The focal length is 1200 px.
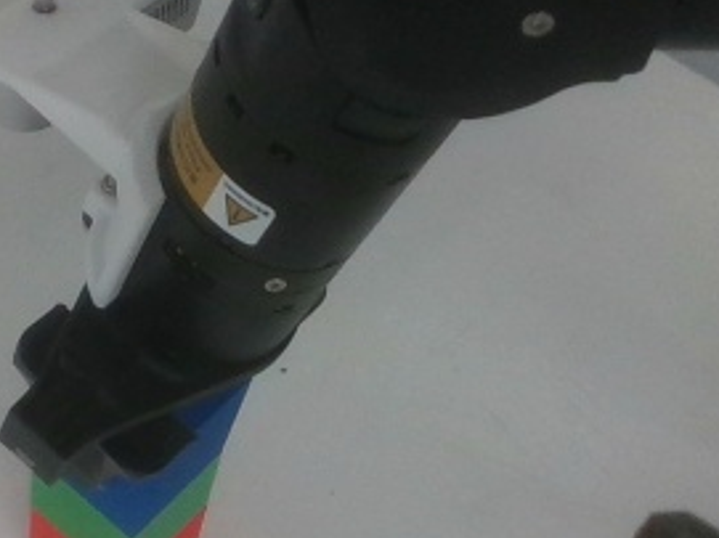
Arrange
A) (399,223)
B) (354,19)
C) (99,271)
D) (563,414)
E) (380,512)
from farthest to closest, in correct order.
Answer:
(399,223)
(563,414)
(380,512)
(99,271)
(354,19)

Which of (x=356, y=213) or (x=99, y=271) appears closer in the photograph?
(x=356, y=213)

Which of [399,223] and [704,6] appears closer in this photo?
[704,6]

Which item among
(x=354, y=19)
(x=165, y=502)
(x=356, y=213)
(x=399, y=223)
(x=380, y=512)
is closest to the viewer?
(x=354, y=19)

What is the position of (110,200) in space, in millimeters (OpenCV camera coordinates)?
(-61, -17, 289)

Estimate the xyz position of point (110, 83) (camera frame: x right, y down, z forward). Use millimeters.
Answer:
(-59, -44, 282)

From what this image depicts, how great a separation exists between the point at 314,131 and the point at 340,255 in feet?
0.154

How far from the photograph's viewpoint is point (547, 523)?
1.860ft

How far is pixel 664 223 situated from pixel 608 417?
153mm

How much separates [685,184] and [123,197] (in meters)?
0.530

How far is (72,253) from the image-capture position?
615mm

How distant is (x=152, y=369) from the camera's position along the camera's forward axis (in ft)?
1.007

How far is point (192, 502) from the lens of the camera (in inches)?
16.53

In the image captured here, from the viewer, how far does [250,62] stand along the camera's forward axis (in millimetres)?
241

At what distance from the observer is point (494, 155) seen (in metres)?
0.734

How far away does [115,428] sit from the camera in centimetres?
30.7

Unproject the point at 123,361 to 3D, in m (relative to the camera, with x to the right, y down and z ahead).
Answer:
(-0.061, 0.024, 0.307)

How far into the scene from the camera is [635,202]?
0.728m

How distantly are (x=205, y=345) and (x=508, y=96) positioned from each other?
11.2cm

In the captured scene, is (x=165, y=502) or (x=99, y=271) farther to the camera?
(x=165, y=502)

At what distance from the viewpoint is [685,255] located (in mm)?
707

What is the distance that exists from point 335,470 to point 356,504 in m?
0.020

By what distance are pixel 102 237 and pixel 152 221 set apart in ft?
0.074
